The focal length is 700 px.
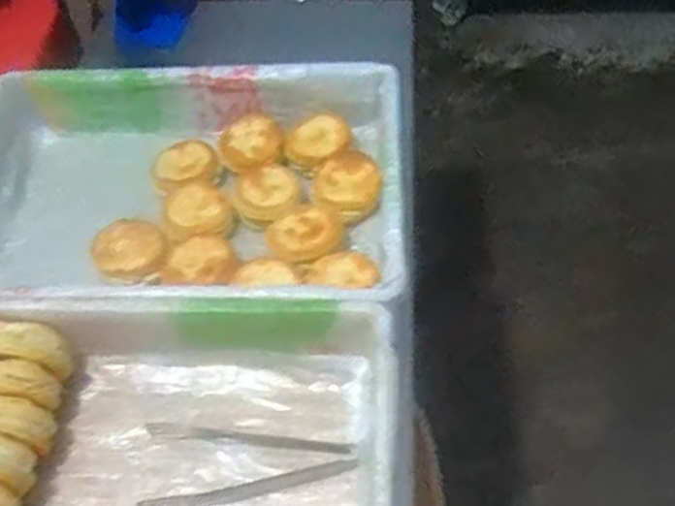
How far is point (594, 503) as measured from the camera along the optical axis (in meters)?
1.716

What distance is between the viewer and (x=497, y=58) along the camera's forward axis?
2.549 m

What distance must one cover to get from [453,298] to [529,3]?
1.118 m

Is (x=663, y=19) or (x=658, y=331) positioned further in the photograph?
(x=663, y=19)

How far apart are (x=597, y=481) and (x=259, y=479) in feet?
4.115

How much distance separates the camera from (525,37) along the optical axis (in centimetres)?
254.4

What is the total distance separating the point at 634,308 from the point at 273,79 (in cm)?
128.6

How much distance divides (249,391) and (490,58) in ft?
6.708

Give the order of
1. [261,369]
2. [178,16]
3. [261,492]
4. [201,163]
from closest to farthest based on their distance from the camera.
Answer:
[261,492], [261,369], [201,163], [178,16]

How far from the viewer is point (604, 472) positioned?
1.743 meters

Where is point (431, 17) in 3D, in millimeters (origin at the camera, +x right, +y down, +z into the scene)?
(330, -830, 2478)

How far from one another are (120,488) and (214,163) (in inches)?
18.66

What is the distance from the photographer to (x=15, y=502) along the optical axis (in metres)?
0.714

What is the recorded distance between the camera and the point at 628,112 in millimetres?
2627

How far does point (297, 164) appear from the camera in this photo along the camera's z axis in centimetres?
103.1

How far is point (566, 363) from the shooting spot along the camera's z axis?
1.883 metres

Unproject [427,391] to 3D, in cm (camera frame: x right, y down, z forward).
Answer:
(26.5, 40.9, 207.5)

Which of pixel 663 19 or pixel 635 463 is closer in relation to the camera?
pixel 635 463

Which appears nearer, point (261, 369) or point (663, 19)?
point (261, 369)

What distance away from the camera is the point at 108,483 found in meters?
0.778

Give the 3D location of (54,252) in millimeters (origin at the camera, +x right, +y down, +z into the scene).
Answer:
(-434, -1, 1077)

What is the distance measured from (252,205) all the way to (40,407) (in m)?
0.384

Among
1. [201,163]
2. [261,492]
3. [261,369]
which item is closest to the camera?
[261,492]
